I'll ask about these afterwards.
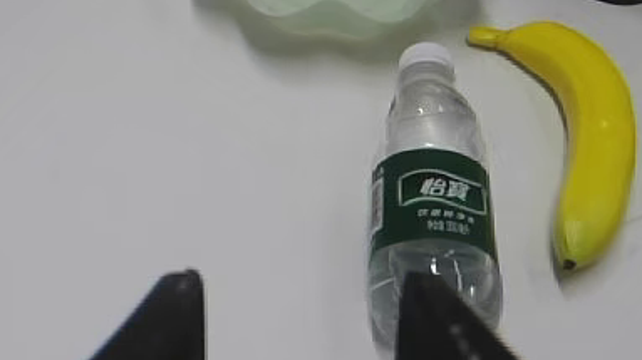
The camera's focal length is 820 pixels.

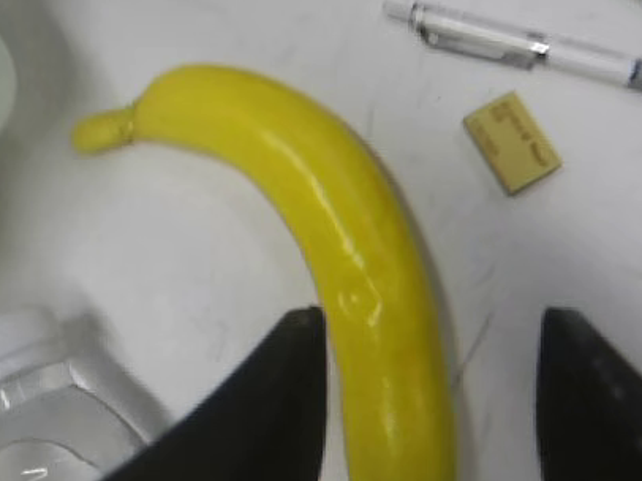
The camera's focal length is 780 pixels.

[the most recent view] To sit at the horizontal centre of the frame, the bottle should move right.
